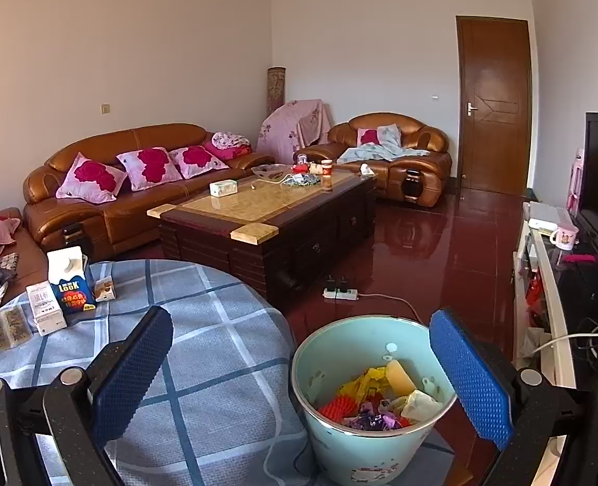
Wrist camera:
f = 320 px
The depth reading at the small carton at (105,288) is 20 inches.
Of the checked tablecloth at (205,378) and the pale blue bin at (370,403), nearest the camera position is the checked tablecloth.
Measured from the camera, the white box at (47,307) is 16 inches away.
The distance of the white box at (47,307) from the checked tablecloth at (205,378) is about 13 inches.
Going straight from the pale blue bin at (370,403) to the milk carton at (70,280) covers 21 inches.
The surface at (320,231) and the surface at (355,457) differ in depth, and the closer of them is the surface at (355,457).
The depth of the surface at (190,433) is 11 inches.
